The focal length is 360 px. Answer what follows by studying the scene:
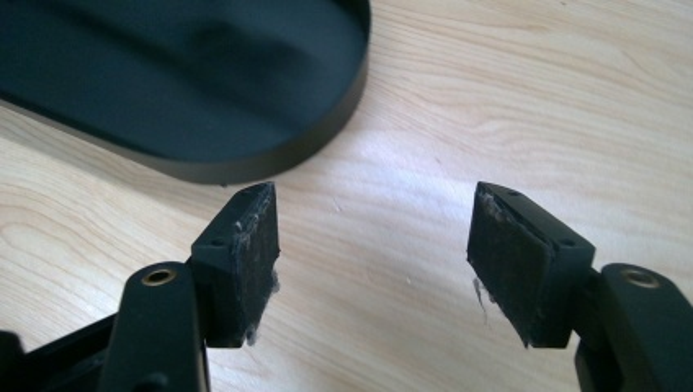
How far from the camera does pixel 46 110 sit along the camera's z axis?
0.640ft

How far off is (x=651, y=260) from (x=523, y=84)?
0.349 ft

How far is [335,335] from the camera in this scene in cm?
15.7

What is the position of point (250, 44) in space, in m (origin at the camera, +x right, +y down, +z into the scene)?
(-0.055, -0.088, 0.206)

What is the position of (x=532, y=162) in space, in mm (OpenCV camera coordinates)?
(95, -17, 180)

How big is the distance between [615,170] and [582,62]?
66 mm

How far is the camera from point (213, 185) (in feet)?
0.59

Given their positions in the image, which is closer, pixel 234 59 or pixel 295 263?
pixel 295 263

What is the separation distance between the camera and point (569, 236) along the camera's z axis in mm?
72

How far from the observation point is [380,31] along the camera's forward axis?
8.23 inches

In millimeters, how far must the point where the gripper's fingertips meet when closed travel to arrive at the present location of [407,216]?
64

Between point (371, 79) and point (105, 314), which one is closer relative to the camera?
point (105, 314)

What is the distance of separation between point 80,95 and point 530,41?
0.26m

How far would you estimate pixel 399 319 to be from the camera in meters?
0.16

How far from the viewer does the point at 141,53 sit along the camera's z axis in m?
0.21

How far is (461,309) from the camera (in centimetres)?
15.9

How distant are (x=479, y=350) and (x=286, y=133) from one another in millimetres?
139

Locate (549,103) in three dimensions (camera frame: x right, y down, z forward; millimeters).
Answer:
(110, -50, 191)

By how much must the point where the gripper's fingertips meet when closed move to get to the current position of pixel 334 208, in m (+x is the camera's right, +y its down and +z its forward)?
(-0.015, 0.000, 0.063)

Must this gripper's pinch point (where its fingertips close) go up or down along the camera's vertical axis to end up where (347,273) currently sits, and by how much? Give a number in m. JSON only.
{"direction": "down", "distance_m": 0.030}

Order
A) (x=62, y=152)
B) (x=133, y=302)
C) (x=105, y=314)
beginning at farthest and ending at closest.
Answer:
(x=62, y=152) > (x=105, y=314) > (x=133, y=302)

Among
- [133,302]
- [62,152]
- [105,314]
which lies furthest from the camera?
[62,152]

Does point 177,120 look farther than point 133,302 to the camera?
Yes

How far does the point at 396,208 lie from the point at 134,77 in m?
0.17

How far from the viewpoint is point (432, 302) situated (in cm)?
16.0

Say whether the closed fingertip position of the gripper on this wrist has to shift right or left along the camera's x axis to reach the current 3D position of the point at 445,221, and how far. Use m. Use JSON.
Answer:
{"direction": "right", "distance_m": 0.039}

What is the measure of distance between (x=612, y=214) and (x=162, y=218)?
0.22 metres
